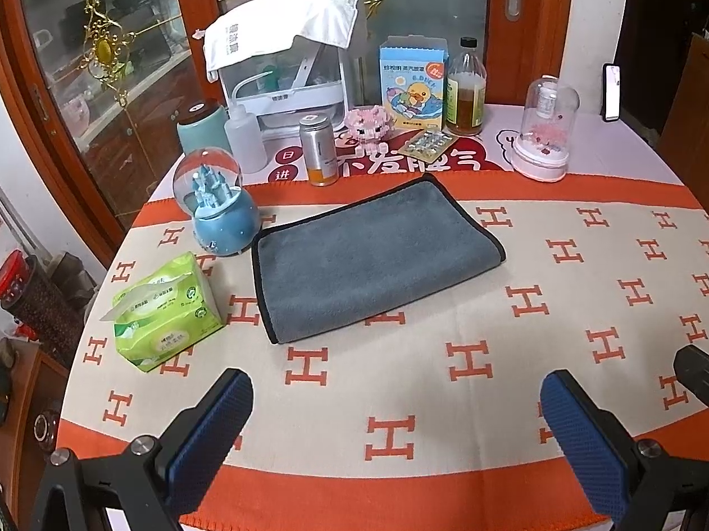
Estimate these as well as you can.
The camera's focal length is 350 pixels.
**If you need the shorter item, which of the blue snow globe or the grey towel located at <331, 270> should you not choose?**
the grey towel

**If I flick the blue snow globe sideways toward whichever left-or-right border of the image is closest, does it go right or left?**
left

**Suppose the image is mirrored across its horizontal midline. Is the blue snow globe then right or left of centre?**
left

**Which way should the green tissue pack slide to reach the farther side edge of the photo, right or left?**
right

**If a slot were just wide enough for the grey towel located at <331, 270> to pass through, could the blue snow globe pass through it too?**
yes

**Ranked by vertical place in the image, with rank 1 nearest the top edge, which of the blue snow globe or the green tissue pack has the lower-numbered rank?**
the blue snow globe

